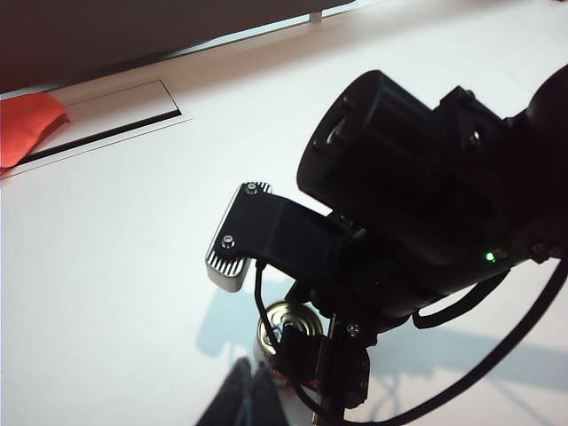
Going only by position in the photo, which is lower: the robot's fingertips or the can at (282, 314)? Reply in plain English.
The robot's fingertips are lower in the photo.
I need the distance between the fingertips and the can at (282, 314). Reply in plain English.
I'd put it at 9.6 inches.
